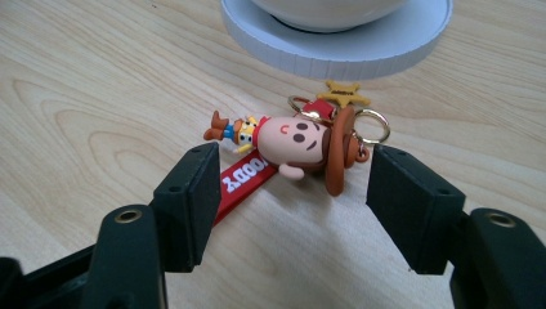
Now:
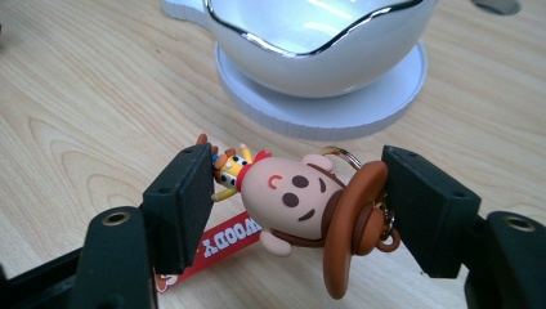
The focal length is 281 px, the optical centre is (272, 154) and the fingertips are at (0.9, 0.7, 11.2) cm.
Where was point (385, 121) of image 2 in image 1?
[417, 53]
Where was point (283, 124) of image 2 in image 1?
[307, 61]
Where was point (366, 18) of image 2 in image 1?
out of view
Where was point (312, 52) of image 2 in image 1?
out of view
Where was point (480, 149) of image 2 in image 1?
[522, 78]
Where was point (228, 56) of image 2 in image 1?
out of view
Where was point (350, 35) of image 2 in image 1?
out of view
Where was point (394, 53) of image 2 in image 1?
out of view
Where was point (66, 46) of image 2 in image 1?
[49, 7]
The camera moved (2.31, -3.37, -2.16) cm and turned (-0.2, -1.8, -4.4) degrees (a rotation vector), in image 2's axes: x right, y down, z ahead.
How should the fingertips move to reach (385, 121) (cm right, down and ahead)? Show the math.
Same point in image 1: (417, 53)
Lens distortion: small
With the camera's turn undone = (417, 53) rotated by (0.2, 1.8, 4.4) degrees = (436, 62)
Disparity in y = 62 - 121 = -59 px
Pixels from centre = 62 - 154 = -92 px
Depth = (focal length * move down - pixels from centre * move ahead) / disparity = (281 * (-3.37) - (-92) * (-2.16)) / (-59) = (-946.97 - 198.72) / (-59) = -1145.69 / (-59) = 19.4 cm
Right of the camera = (x - centre x) * depth / focal length = (385 - 272) * 19.4 / 281 = 7.8 cm
Down from the camera = (y - centre y) * depth / focal length = (121 - 154) * 19.4 / 281 = -2.3 cm
From the fingertips = (right, down, depth) - fingertips = (7.8, -2.3, 19.4) - (0.9, 0.7, 11.2) = (6.9, -3.0, 8.2) cm
Between the fingers? no
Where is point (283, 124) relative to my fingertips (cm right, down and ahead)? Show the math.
Same point in image 1: (307, 61)
Lens distortion: small
With the camera's turn undone = (307, 61) rotated by (0.2, 1.8, 4.4) degrees = (323, 63)
Disparity in y = 63 - 124 = -61 px
Pixels from centre = 63 - 154 = -91 px
Depth = (focal length * move down - pixels from centre * move ahead) / disparity = (281 * (-3.37) - (-91) * (-2.16)) / (-61) = (-946.97 - 196.56) / (-61) = -1143.53 / (-61) = 18.7 cm
Right of the camera = (x - centre x) * depth / focal length = (283 - 272) * 18.7 / 281 = 0.7 cm
Down from the camera = (y - centre y) * depth / focal length = (124 - 154) * 18.7 / 281 = -2.0 cm
From the fingertips = (right, down, depth) - fingertips = (0.7, -2.0, 18.7) - (0.9, 0.7, 11.2) = (-0.2, -2.7, 7.5) cm
Between the fingers? no
